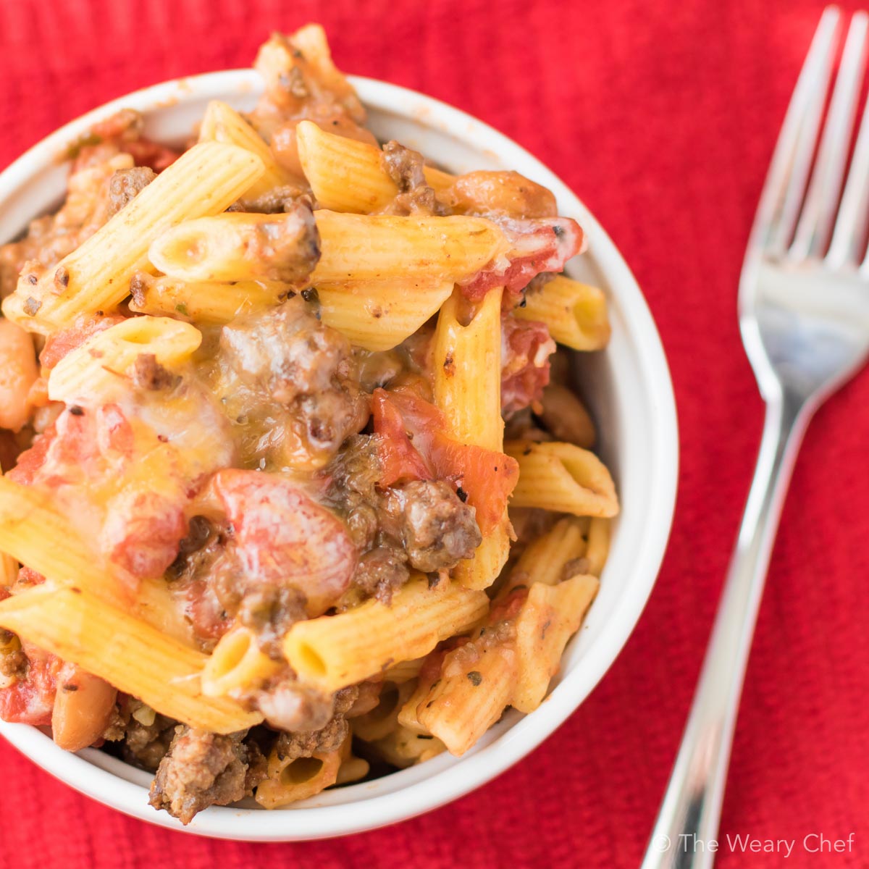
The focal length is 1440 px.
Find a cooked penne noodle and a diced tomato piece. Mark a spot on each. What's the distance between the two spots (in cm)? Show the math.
Cooked penne noodle: pixel (474, 409), depth ≈ 21.5 cm
Diced tomato piece: pixel (286, 536), depth ≈ 20.1 cm
Gap across the image ≈ 3.2 cm
Depth gap = 21.5 − 20.1 = 1.4 cm
Distance = √(gap across the image² + depth gap²) = √(3.2² + 1.4²) = 3.5 cm
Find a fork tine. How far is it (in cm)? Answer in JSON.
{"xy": [795, 142], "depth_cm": 30.0}
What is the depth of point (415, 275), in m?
0.213
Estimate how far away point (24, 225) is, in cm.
24.5
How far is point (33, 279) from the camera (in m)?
0.221
